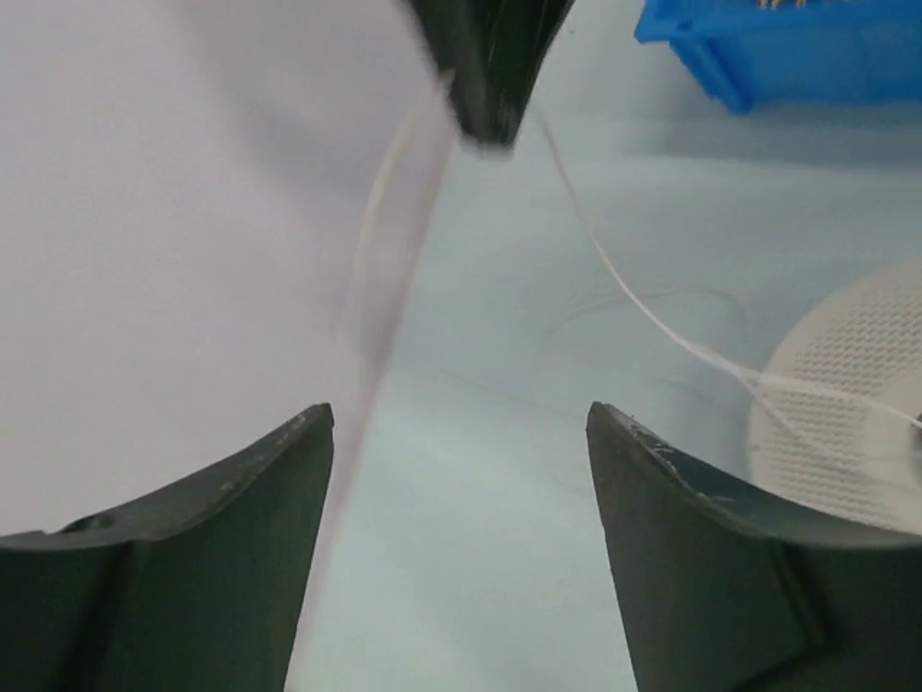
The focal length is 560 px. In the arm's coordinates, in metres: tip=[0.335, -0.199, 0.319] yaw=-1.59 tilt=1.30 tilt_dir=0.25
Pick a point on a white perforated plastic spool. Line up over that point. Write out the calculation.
White perforated plastic spool: at (856, 345)
Where the gripper would land: (794, 480)
Error right in the picture: about 0.058 m
Error up in the picture: about 0.063 m
Picture right, in the arm's axes = (cos(yaw), sin(yaw)) = (cos(-1.59), sin(-1.59)) = (-0.019, -1.000)
Picture up, in the arm's axes = (-sin(yaw), cos(yaw)) = (1.000, -0.019)
Move = error right * picture right + error up * picture up = 0.058 * (-0.019, -1.000) + 0.063 * (1.000, -0.019) = (0.062, -0.059) m
New position = tip + move = (0.335, -0.199) + (0.062, -0.059) = (0.397, -0.258) m
Distance to move = sqrt(0.062^2 + (-0.059)^2) = 0.086 m
Lined up before moving (within 0.02 m)? 0.086 >= 0.02, so no
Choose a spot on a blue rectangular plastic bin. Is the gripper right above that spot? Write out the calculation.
Blue rectangular plastic bin: at (830, 51)
Where the gripper would land: (794, 480)
Error right in the picture: about 0.078 m
Error up in the picture: about 0.238 m
Picture right, in the arm's axes = (cos(yaw), sin(yaw)) = (cos(-1.59), sin(-1.59)) = (-0.019, -1.000)
Picture up, in the arm's axes = (-sin(yaw), cos(yaw)) = (1.000, -0.019)
Move = error right * picture right + error up * picture up = 0.078 * (-0.019, -1.000) + 0.238 * (1.000, -0.019) = (0.237, -0.083) m
New position = tip + move = (0.335, -0.199) + (0.237, -0.083) = (0.572, -0.282) m
Distance to move = sqrt(0.237^2 + (-0.083)^2) = 0.251 m
Lined up (within 0.02 m)? 0.251 >= 0.02, so no
